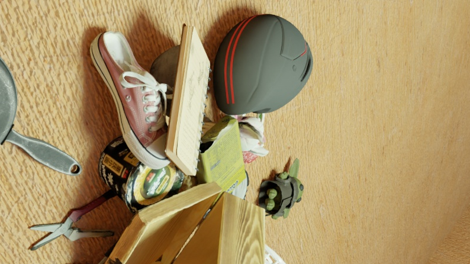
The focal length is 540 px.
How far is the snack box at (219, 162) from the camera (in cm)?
113.2
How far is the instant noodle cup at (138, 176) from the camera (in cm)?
100.0
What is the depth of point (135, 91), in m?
0.837
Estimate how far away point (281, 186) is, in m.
1.432
